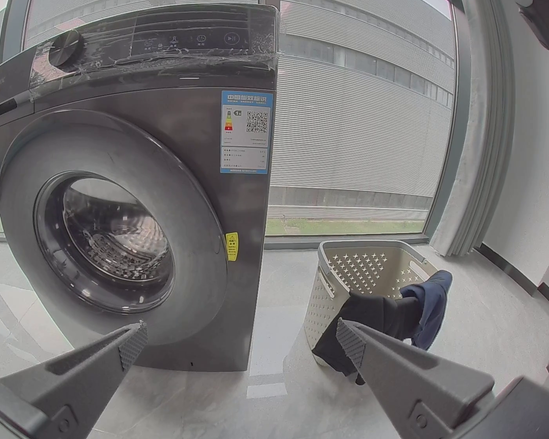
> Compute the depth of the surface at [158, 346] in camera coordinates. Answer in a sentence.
The picture puts the surface at [158, 346] at a depth of 41.6 cm.
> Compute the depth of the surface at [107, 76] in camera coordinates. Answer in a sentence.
The picture puts the surface at [107, 76] at a depth of 17.3 cm.
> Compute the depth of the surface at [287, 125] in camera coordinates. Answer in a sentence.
The picture puts the surface at [287, 125] at a depth of 101.5 cm.
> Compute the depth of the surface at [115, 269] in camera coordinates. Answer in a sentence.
The picture puts the surface at [115, 269] at a depth of 38.5 cm.
